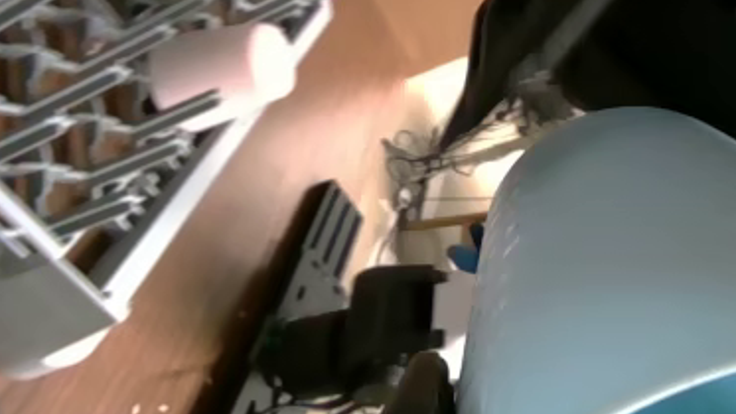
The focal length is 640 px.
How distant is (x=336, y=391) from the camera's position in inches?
19.59

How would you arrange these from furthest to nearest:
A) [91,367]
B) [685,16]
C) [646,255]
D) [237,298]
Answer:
[237,298]
[91,367]
[685,16]
[646,255]

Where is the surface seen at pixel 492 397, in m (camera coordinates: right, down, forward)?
(0.012, 0.018, 0.062)

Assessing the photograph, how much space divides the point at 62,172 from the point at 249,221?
0.182 m

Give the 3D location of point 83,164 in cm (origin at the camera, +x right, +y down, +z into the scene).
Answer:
(-18.2, -2.9, 44.5)

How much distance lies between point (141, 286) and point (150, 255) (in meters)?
0.034

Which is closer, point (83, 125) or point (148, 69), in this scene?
point (83, 125)

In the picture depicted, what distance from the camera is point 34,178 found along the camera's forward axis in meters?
0.406

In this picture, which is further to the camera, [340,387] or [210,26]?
[210,26]

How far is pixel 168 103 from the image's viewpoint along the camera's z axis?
487mm

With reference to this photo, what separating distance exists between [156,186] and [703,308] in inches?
18.52

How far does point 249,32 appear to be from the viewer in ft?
1.521

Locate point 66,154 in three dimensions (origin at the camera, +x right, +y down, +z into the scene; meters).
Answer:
(-0.193, -0.035, 0.443)

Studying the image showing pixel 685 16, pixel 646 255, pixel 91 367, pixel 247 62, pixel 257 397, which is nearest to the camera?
pixel 646 255

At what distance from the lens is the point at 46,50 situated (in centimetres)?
42.6

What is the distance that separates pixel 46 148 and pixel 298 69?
1.083 ft

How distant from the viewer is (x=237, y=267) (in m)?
0.553

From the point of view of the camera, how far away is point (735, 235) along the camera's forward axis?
6.2 centimetres

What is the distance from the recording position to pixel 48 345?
356 mm

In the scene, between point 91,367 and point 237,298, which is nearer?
point 91,367

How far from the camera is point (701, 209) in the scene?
0.069 m

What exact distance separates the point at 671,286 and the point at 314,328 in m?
0.456

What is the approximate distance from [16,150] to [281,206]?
0.921 ft
